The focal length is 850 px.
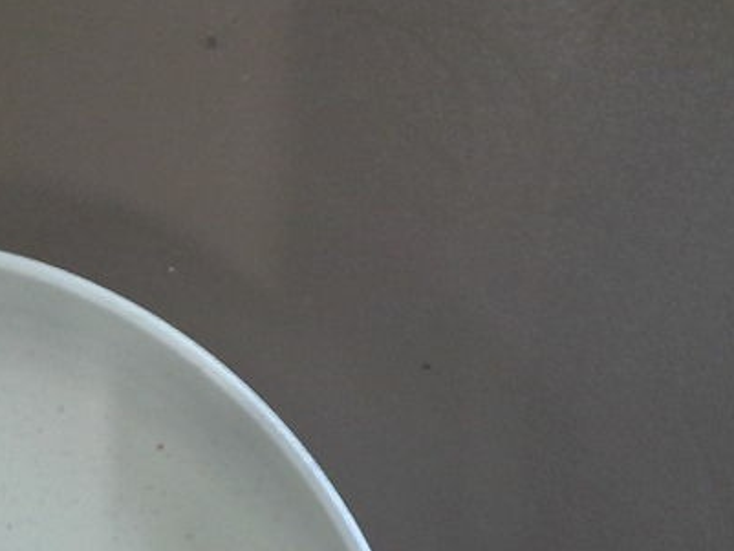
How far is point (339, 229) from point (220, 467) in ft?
0.178

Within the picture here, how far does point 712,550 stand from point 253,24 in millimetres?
139

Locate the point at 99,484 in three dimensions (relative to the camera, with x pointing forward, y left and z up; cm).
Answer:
(17.5, 5.5, -4.3)

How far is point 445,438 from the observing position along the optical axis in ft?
0.554

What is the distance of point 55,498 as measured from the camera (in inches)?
6.93

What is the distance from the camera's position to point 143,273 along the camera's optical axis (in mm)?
178

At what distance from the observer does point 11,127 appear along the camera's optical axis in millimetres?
183

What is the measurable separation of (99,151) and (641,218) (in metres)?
0.112

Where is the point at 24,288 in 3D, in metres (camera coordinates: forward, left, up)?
(0.176, 0.071, -0.003)

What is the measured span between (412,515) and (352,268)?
0.051 meters

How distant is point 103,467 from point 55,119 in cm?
7.4

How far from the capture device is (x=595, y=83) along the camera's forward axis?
16.8 cm

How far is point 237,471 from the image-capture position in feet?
0.565

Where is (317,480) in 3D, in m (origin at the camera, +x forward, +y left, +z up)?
(0.170, 0.010, -0.041)

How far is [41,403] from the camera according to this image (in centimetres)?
17.7

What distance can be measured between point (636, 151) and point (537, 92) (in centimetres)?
2.3

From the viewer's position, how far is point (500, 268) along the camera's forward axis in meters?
0.169

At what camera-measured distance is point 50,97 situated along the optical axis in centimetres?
18.2
